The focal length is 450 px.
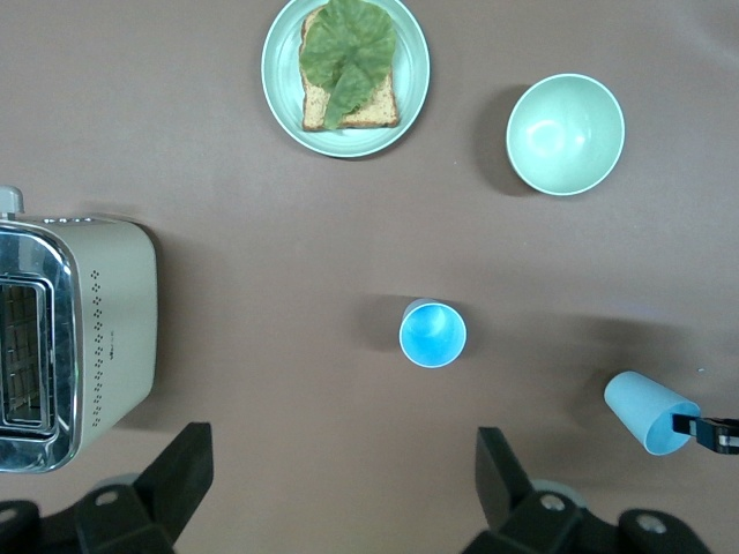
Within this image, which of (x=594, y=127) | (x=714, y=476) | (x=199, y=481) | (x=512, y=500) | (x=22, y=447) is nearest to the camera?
(x=512, y=500)

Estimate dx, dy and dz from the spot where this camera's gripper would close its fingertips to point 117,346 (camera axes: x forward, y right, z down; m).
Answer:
(0.325, -0.271, 0.009)

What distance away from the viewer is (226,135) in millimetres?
563

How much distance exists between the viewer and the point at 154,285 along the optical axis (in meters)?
0.568

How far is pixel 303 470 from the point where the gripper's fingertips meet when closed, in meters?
0.522

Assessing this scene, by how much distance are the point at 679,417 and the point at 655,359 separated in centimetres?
14.4

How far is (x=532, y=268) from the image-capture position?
0.588 m

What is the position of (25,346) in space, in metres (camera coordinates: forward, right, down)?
(0.450, -0.353, 0.066)

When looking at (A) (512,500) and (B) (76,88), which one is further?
(B) (76,88)

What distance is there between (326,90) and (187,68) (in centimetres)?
18.0

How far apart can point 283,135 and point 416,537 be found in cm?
59.3

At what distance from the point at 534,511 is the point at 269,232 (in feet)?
1.718

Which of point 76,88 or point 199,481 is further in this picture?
point 76,88

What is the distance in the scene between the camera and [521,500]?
0.110 metres

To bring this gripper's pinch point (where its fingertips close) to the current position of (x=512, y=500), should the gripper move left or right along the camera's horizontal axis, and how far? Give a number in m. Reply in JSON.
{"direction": "right", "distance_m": 0.045}

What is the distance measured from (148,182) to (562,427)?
0.649 meters

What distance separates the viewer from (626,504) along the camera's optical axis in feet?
2.107

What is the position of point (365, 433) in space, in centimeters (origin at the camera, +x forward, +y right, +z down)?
(62.6, -1.1, 21.2)

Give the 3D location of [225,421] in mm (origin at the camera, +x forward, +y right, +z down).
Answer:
(624, -206, 196)

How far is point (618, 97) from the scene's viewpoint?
1.817ft

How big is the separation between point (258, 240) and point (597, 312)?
461mm

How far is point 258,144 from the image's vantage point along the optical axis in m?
0.564

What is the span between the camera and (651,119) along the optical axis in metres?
0.557

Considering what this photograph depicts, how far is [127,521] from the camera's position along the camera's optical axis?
0.321ft

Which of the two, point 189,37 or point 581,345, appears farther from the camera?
point 581,345

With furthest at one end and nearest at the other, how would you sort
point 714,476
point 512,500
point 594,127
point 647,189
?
1. point 714,476
2. point 647,189
3. point 594,127
4. point 512,500

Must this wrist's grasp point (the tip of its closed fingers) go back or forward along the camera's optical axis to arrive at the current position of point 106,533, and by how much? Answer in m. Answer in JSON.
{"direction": "back", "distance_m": 0.071}
